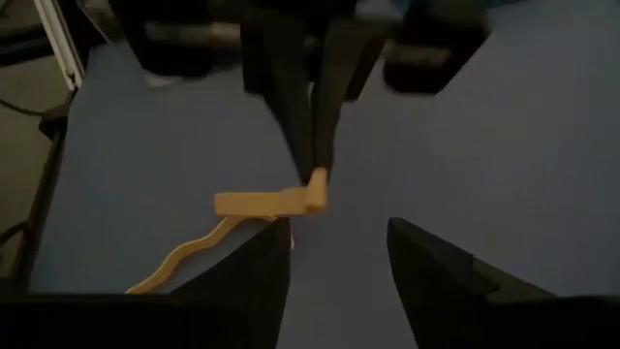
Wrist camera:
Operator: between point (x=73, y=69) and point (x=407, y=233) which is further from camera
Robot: point (x=73, y=69)
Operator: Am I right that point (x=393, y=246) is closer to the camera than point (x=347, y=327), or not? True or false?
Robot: true
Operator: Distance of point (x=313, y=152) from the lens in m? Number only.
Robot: 0.14
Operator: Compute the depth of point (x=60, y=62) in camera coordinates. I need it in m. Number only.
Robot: 0.41
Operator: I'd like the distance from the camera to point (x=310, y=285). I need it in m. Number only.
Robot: 0.23
